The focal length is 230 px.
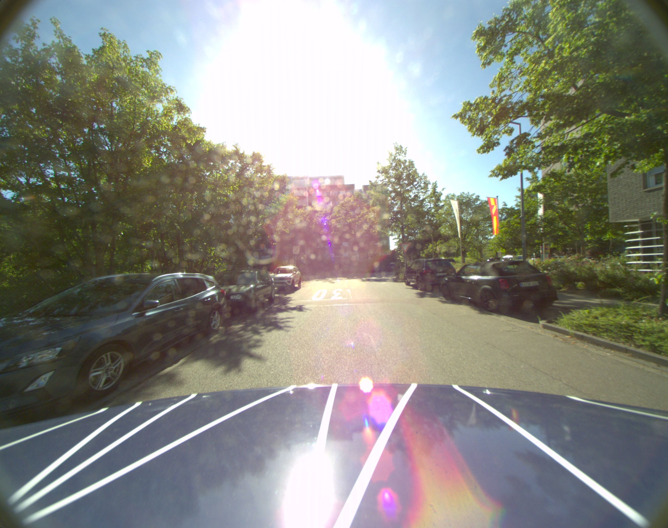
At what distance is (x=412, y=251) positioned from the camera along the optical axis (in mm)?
43221

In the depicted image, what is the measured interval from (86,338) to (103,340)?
17cm

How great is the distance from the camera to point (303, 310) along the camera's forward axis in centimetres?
869

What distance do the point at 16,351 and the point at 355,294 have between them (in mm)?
10779

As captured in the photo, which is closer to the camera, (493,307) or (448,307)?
(493,307)

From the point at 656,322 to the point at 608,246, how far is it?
73.3 meters

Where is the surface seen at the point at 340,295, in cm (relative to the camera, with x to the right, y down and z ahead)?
(25, 151, 1230)

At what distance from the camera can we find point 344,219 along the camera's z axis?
34191mm

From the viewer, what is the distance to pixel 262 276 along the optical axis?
9.59m

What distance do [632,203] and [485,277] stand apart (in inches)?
347

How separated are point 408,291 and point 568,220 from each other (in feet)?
70.7

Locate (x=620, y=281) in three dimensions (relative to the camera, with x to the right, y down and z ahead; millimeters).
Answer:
(8679, 468, 7147)

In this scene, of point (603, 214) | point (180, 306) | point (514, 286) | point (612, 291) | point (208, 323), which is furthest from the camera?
point (603, 214)

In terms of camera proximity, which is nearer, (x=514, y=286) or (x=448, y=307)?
(x=514, y=286)

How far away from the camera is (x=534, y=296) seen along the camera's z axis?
6.20 m

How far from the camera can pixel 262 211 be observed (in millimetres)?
16466

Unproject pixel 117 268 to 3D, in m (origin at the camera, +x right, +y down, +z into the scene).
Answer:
(-12.15, 0.11, 13.10)

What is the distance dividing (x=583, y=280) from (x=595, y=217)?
20.7m

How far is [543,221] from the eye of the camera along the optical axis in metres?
15.2

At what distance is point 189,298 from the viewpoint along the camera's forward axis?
4.90m

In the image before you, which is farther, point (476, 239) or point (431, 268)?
point (476, 239)

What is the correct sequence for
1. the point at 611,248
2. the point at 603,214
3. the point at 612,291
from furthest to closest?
the point at 611,248
the point at 603,214
the point at 612,291

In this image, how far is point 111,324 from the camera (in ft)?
10.7
